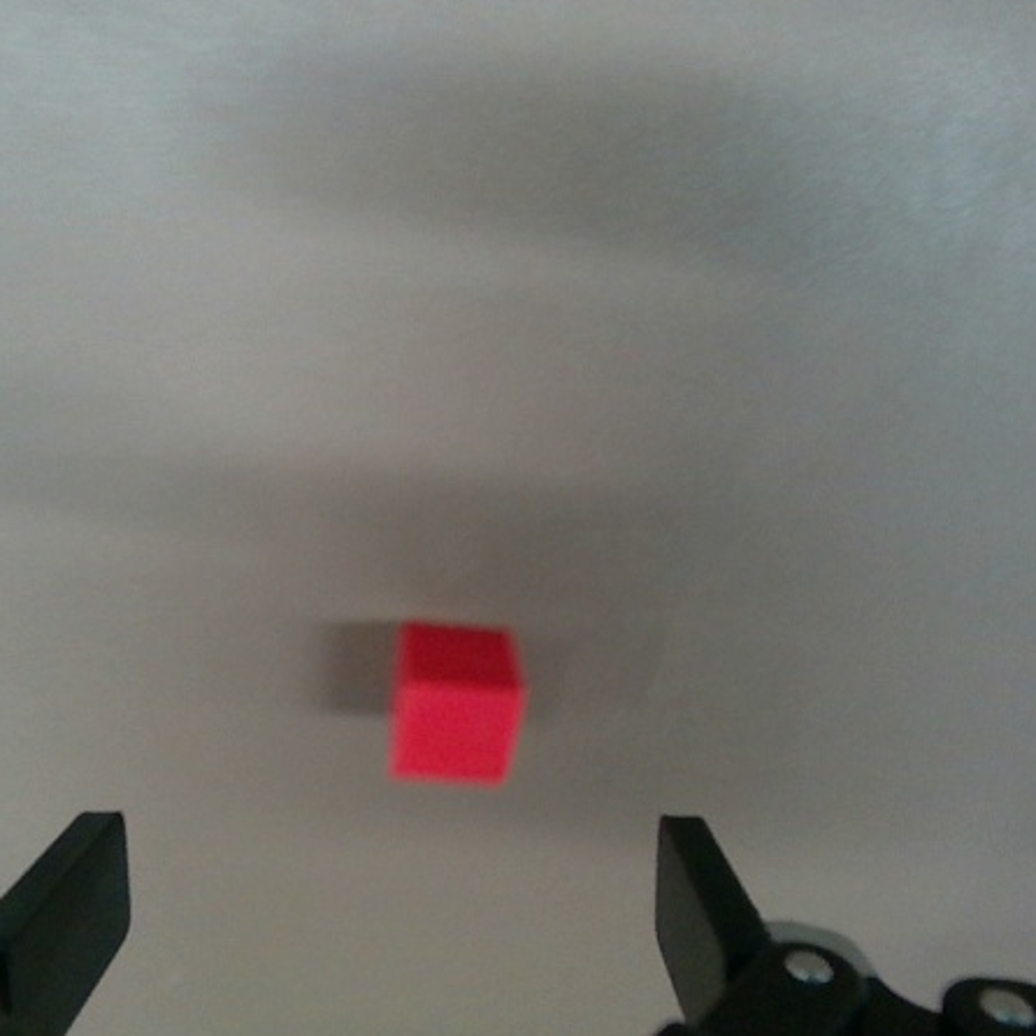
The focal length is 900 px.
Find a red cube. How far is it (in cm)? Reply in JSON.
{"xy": [456, 702], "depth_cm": 25.7}
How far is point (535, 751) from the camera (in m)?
0.307
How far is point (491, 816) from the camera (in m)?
0.317
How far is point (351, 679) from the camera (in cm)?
29.2
